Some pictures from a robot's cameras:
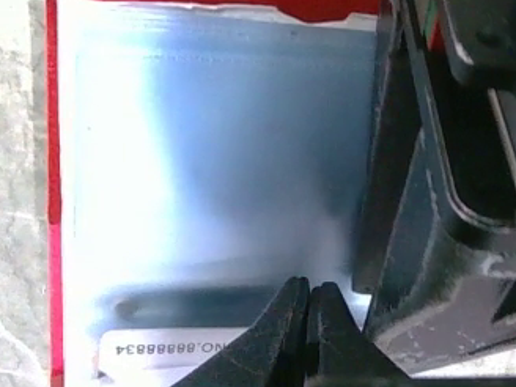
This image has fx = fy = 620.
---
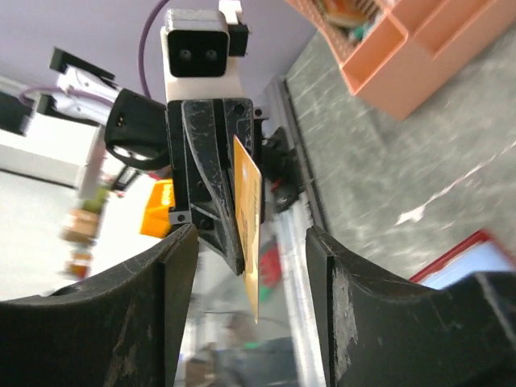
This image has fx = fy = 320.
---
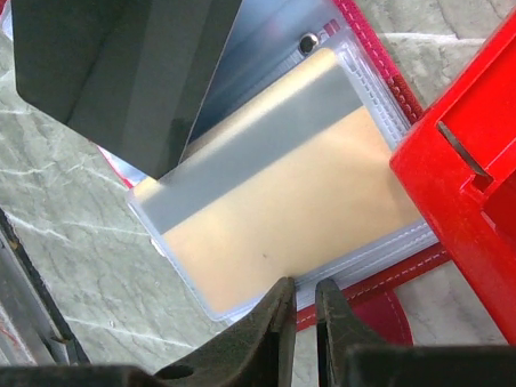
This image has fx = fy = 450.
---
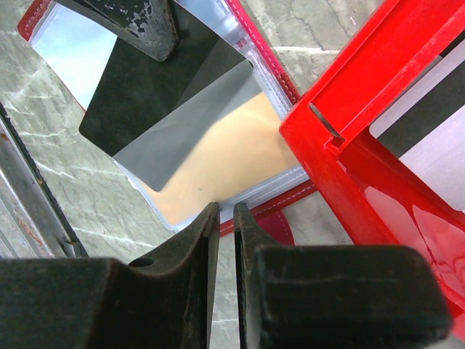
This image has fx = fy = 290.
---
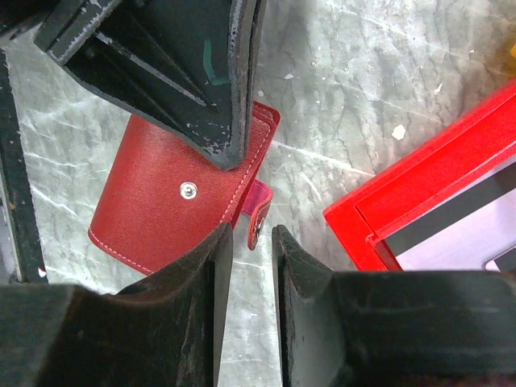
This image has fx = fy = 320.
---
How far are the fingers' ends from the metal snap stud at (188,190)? 42 mm.
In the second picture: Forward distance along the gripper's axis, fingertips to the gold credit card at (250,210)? 8 mm.
